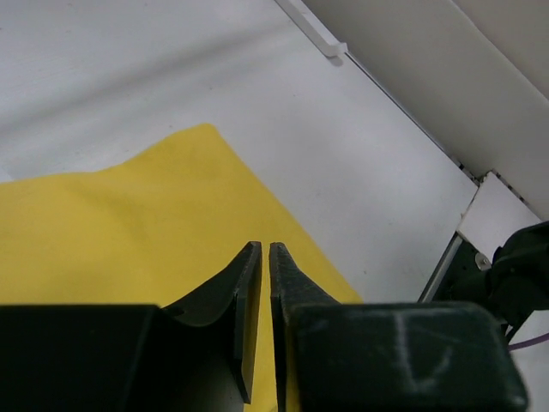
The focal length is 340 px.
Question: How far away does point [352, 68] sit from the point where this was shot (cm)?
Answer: ~58.0 cm

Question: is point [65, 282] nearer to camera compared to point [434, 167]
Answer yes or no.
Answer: yes

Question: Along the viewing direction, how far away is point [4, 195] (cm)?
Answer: ~25.7 cm

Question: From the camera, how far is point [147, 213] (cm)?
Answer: ~29.6 cm

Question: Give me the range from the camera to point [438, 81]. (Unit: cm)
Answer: ~57.7 cm

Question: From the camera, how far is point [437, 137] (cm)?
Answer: ~63.1 cm

